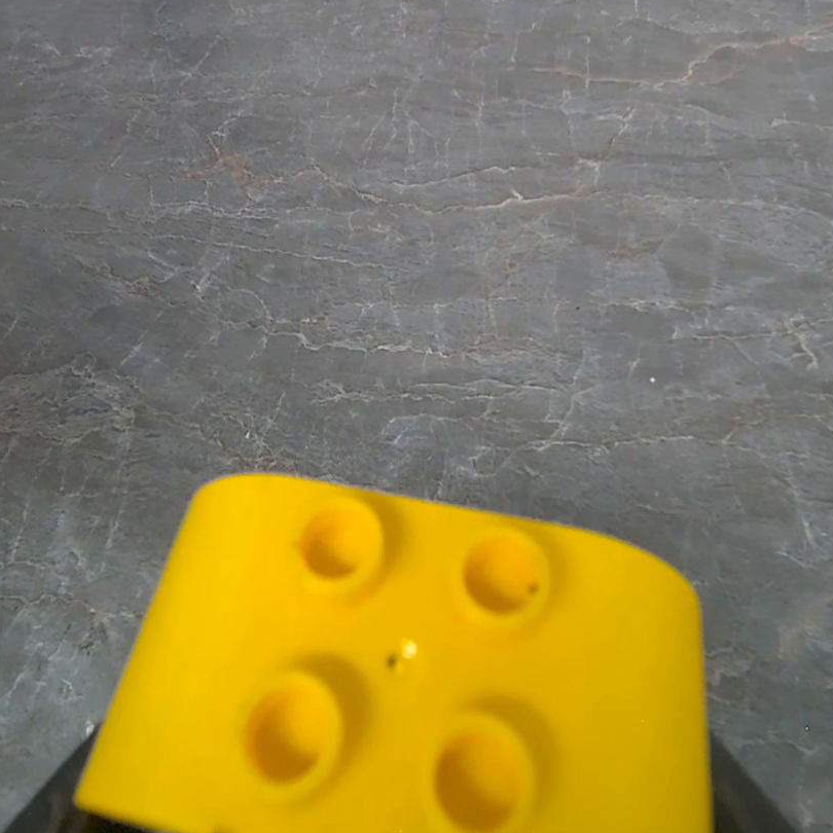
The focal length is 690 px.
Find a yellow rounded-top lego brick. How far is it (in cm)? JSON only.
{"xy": [408, 705], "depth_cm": 6.1}
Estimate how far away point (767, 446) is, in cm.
23.7
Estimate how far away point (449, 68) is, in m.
0.379
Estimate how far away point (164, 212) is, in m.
0.337
